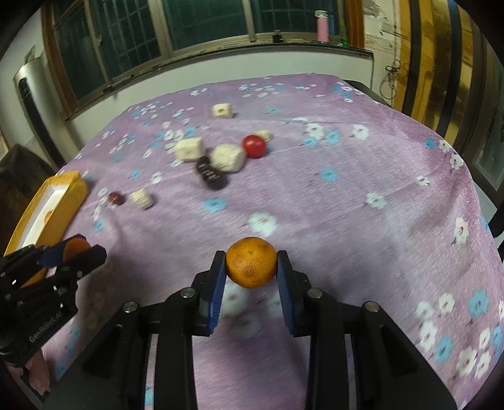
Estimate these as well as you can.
Towing the orange at (251,258) and the red tomato at (254,145) away from the lens together, is the red tomato at (254,145) the trailing one?
no
Suppose a depth sensor's output is colored so far things are bright and near things are dark. Which of the orange at (251,258) or the red tomato at (254,145) shows up darker?
the orange
